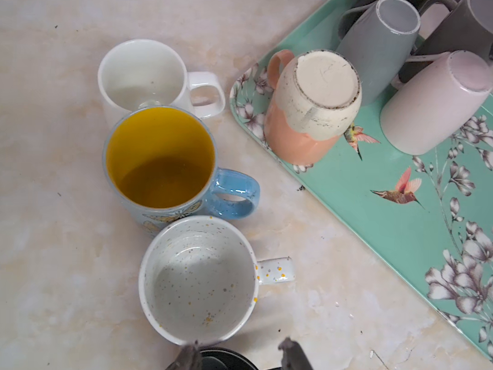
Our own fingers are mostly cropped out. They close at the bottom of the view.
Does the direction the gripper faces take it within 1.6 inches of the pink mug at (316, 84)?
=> No
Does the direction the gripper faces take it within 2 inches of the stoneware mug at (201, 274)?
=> No
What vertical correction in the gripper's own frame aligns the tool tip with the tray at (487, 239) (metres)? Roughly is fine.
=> 0.13 metres down
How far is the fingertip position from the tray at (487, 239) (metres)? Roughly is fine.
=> About 0.42 metres
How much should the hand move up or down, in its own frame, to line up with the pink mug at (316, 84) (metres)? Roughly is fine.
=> 0.04 metres up
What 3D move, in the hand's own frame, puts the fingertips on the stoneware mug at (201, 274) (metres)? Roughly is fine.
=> 0.03 metres left, 0.12 metres down, 0.18 metres forward
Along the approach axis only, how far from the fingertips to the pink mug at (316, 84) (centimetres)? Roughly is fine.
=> About 25 centimetres
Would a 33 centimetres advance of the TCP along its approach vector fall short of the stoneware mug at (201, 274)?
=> No
